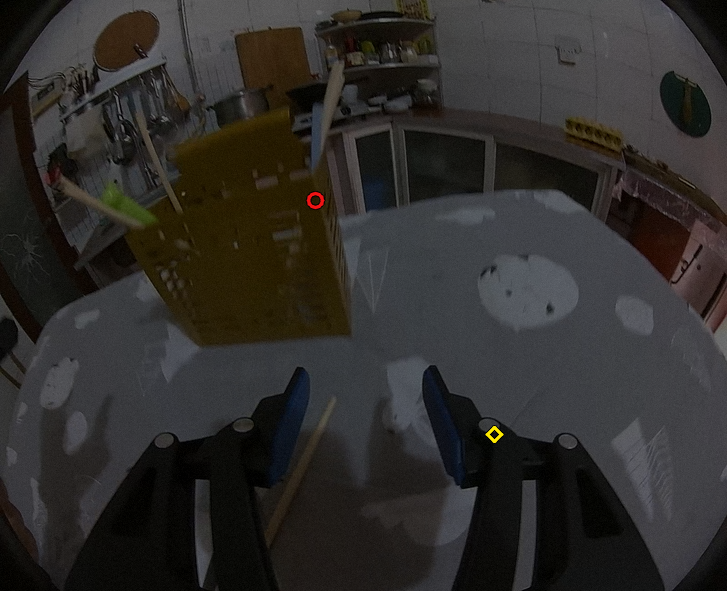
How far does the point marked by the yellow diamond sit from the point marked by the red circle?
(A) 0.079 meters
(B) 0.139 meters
(B) 0.139 meters
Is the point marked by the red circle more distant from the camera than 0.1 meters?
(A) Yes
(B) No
(A) Yes
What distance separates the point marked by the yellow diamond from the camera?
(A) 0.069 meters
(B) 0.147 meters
(A) 0.069 meters
